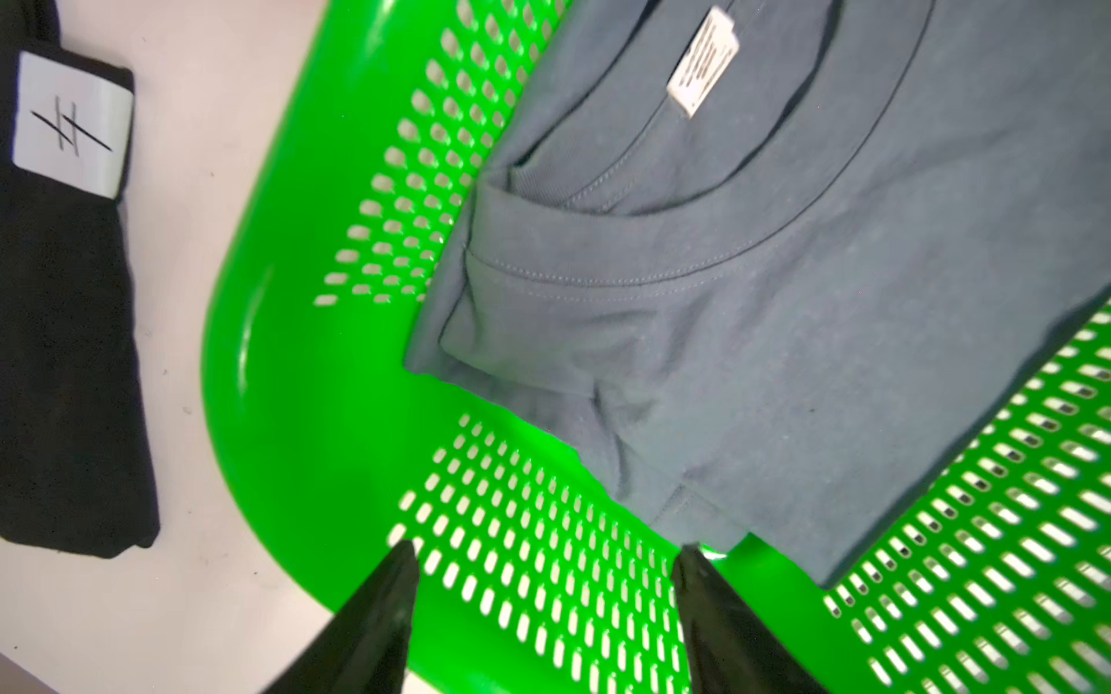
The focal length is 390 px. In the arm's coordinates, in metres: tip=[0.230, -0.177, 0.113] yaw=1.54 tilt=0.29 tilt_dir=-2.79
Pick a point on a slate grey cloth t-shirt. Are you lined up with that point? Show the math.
Slate grey cloth t-shirt: pixel (761, 309)
Where the gripper would land: (572, 417)
Error right in the image ≈ 0.077 m
Error up in the image ≈ 0.049 m
Image right, in the arm's axes = (cos(yaw), sin(yaw)) = (cos(1.54), sin(1.54)) = (0.031, 1.000)
Image up, in the arm's axes = (-sin(yaw), cos(yaw)) = (-1.000, 0.031)
Move = error right × image right + error up × image up = 0.077 × (0.031, 1.000) + 0.049 × (-1.000, 0.031) = (-0.047, 0.079) m
Target = tip + move = (0.230, -0.177) + (-0.047, 0.079) = (0.183, -0.098) m
Length of the move = √((-0.047)² + 0.079²) = 0.092 m
Lined up (within 0.02 m)? 0.092 ≥ 0.02, so no
